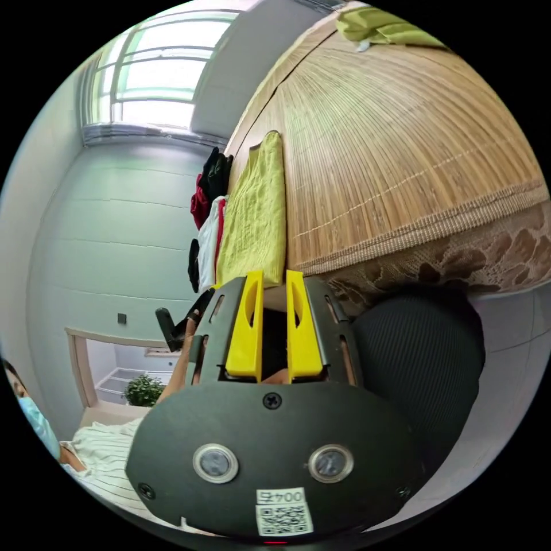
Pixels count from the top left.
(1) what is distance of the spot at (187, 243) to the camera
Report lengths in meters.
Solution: That's 1.941m.
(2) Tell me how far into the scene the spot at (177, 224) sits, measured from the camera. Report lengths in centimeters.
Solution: It's roughly 189.8cm from the lens.
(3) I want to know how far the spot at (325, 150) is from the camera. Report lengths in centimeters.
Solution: Around 20.3cm.
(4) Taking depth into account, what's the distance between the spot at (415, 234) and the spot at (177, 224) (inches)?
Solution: Roughly 96.4in.
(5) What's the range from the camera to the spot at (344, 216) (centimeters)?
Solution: About 17.3cm from the camera.
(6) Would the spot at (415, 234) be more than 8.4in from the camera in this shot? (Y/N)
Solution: N
